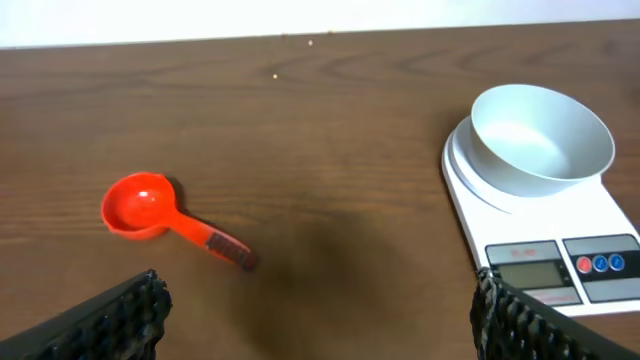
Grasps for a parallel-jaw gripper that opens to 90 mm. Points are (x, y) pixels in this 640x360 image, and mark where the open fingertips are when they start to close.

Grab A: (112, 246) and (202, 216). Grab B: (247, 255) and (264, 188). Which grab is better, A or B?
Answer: A

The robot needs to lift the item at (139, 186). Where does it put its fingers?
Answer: [[151, 249], [176, 184]]

